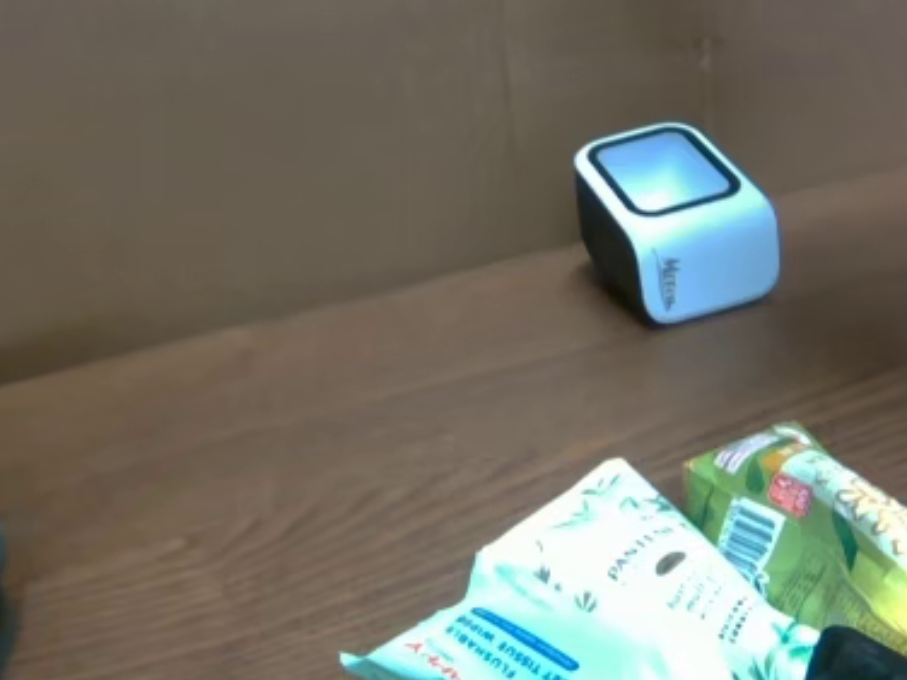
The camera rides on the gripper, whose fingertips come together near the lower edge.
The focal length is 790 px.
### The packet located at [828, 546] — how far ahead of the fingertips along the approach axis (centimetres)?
13.9 cm

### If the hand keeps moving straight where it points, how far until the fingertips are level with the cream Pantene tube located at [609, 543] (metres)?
0.169 m

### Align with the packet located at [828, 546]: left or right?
Right

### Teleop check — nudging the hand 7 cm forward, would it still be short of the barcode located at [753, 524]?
Yes

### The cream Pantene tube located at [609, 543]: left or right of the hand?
Right

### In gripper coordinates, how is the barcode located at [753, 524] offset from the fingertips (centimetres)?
Right 13.8 cm, down 9.7 cm, forward 16.5 cm

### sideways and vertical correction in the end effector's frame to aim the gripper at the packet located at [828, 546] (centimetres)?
Right 15.0 cm, down 8.7 cm

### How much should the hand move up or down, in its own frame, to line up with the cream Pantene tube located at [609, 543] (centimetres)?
Down 10.8 cm

